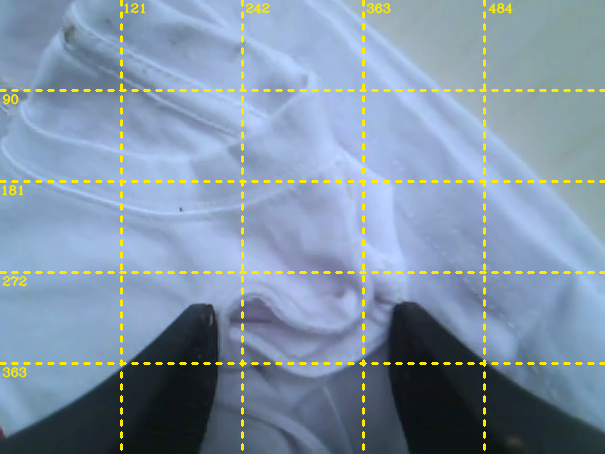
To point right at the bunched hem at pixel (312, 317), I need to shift 1 millimeter right and 7 millimeters up.
